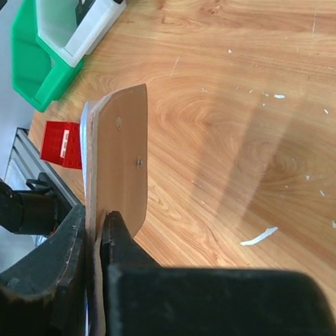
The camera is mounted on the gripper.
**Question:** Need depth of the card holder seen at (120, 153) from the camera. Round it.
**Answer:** roughly 14 centimeters

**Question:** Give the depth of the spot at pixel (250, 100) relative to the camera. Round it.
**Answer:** roughly 30 centimeters

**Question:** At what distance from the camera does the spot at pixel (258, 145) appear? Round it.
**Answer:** roughly 29 centimeters

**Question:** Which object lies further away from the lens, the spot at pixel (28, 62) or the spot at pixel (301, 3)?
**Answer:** the spot at pixel (28, 62)

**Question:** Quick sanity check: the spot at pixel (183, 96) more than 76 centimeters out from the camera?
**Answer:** no

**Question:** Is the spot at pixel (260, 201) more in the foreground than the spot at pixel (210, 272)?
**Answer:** no

